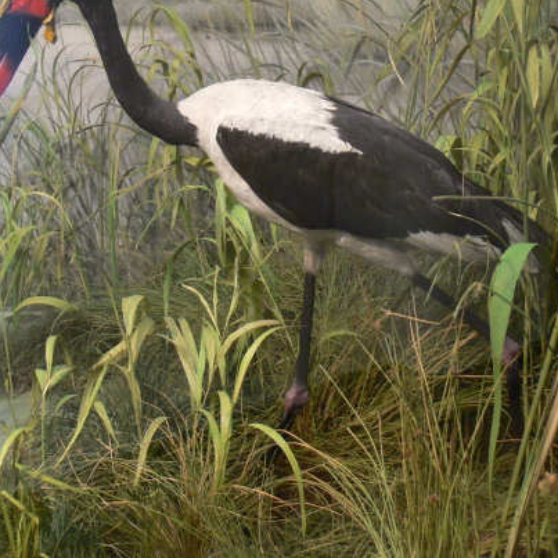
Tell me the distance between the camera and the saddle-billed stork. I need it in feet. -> Around 7.2ft
